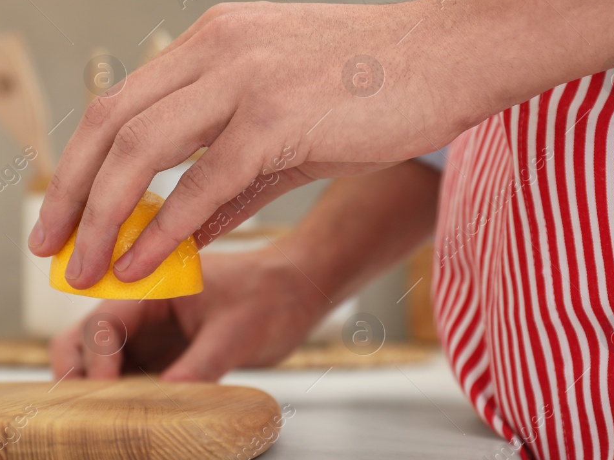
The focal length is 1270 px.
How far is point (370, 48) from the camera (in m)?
0.494
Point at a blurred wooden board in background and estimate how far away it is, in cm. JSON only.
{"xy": [41, 355], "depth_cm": 85.9}
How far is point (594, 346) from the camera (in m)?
0.536
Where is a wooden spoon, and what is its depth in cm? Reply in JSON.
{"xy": [15, 95], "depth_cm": 103.8}
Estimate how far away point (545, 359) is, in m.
0.554
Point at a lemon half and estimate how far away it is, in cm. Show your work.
Location: (149, 286)
Opposite edges: (51, 268), (199, 260)
Span in pixels = √((199 − 51)² + (268 − 260)²) = 148 px
Real span ≈ 6.3 cm
Distance = focal length × real span / span in pixels = 1270 × 6.3 / 148 = 54.1 cm
